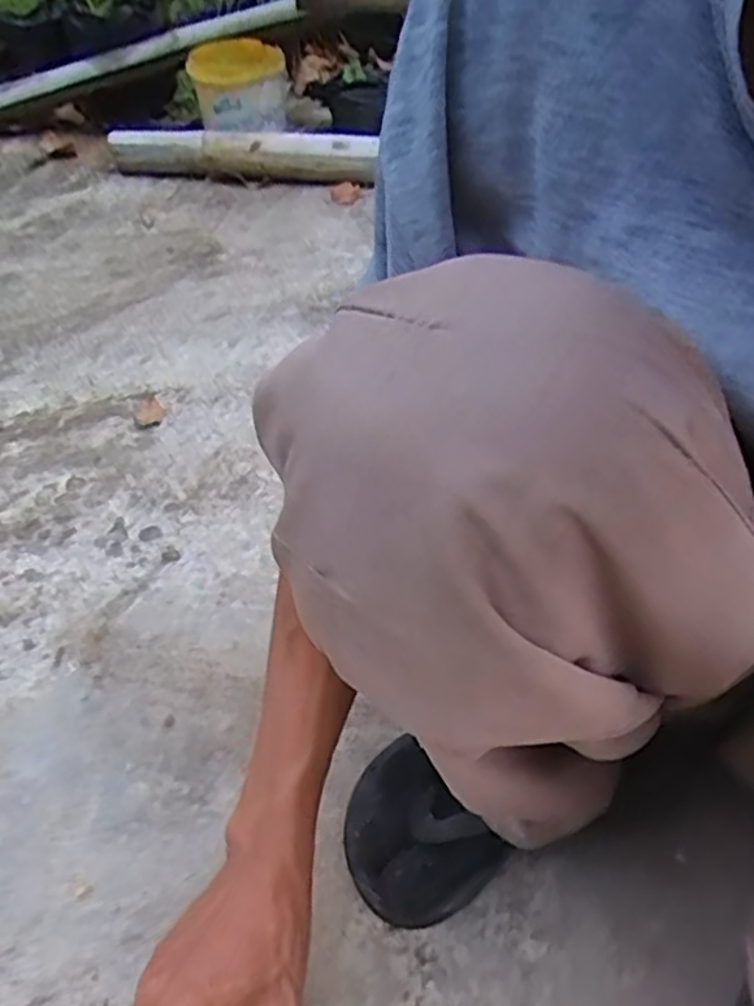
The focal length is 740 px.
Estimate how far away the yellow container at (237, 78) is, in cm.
129.0
